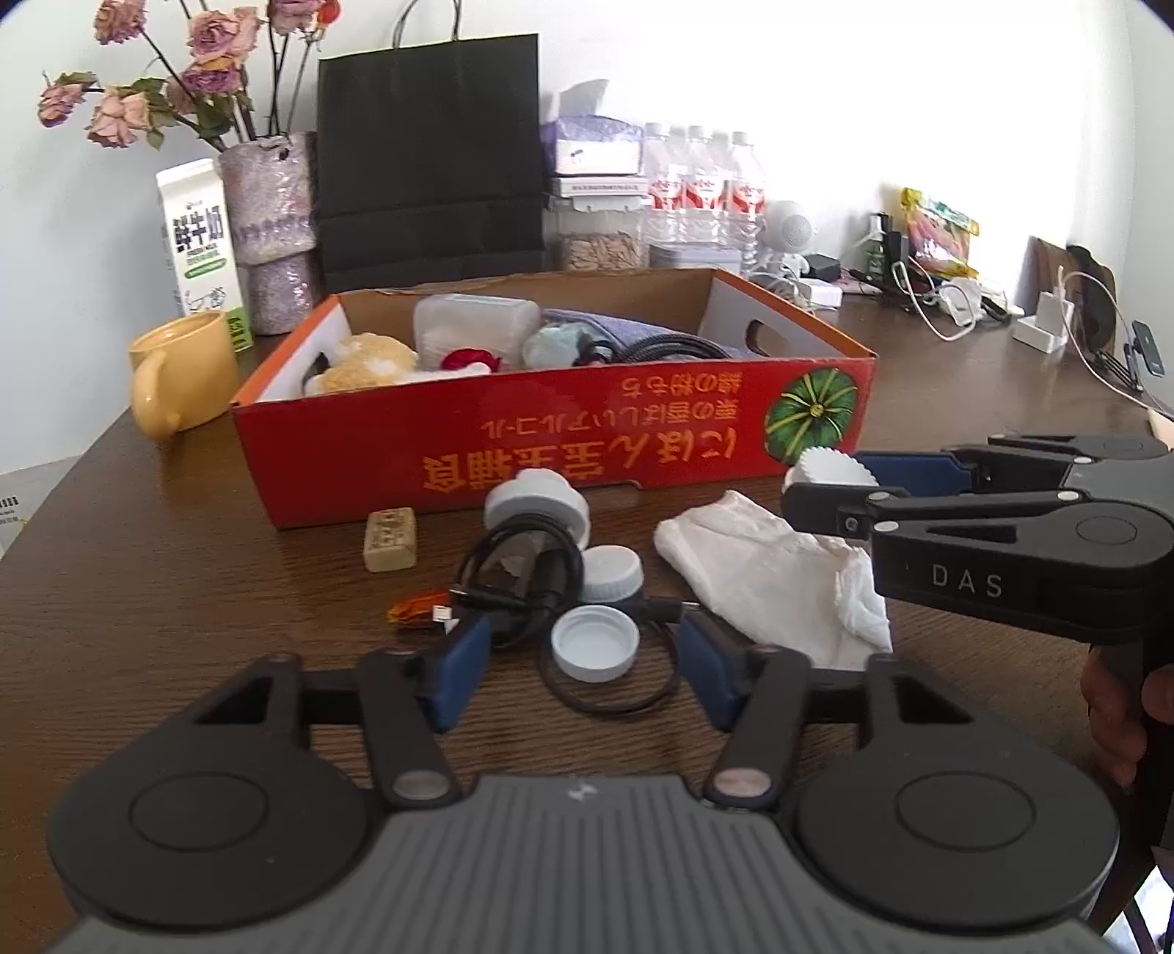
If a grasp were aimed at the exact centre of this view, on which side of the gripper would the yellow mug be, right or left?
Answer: left
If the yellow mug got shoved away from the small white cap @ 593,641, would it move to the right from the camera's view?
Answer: no
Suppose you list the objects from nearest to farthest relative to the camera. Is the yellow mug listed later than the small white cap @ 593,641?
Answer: yes
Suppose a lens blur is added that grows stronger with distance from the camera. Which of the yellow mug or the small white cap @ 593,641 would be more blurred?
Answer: the yellow mug
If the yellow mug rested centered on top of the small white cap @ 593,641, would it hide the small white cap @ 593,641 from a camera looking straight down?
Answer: yes
